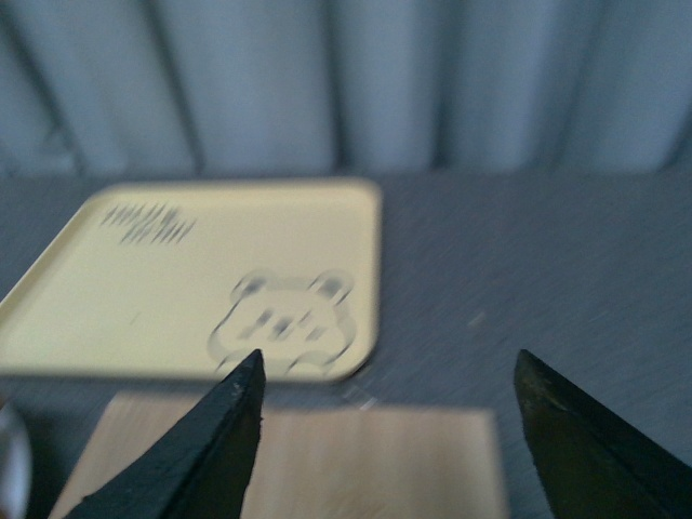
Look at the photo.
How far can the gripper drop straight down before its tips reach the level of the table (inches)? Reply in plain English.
The tips are 6.5 in up.
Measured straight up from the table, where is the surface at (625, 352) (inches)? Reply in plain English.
It's 0.0 in up.
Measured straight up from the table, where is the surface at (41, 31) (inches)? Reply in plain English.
It's 6.2 in up.
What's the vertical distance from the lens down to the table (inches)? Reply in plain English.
It's 9.9 in up.
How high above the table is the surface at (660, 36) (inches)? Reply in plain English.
It's 3.6 in up.
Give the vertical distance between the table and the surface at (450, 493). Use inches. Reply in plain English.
Its height is 0.7 in.
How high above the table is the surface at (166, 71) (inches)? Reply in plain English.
It's 4.5 in up.
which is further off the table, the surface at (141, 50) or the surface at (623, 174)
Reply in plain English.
The surface at (141, 50) is higher.
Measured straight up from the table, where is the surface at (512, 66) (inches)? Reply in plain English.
It's 2.9 in up.
